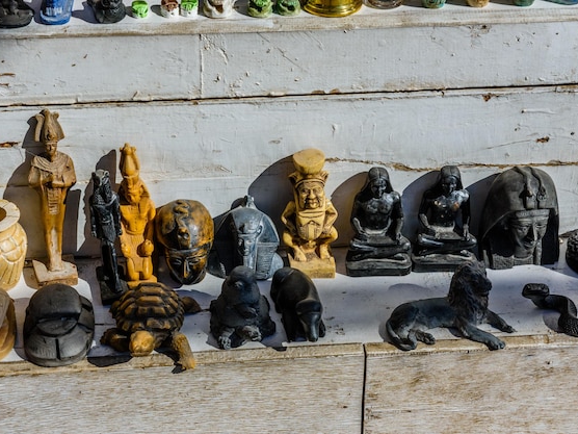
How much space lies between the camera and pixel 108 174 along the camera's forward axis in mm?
3175

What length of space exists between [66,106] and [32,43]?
0.77ft

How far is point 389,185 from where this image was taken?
3348mm

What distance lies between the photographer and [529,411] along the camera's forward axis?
131 inches

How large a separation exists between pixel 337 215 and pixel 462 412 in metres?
0.81

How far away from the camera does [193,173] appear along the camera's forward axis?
339cm

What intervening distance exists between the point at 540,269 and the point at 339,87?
98cm

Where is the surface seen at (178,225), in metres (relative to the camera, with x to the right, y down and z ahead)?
(-0.37, 0.03, 3.20)

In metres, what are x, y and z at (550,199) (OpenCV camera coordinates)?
(0.90, -0.06, 3.34)

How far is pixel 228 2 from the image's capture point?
319 cm

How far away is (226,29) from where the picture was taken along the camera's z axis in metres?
3.15

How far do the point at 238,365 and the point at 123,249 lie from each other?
57cm

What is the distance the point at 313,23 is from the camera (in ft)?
10.5

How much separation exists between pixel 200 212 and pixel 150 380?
0.58 m

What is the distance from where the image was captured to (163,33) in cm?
314

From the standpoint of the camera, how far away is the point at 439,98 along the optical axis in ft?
10.9

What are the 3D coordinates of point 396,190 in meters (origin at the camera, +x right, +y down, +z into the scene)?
(0.39, -0.09, 3.47)

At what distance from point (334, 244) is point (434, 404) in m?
0.70
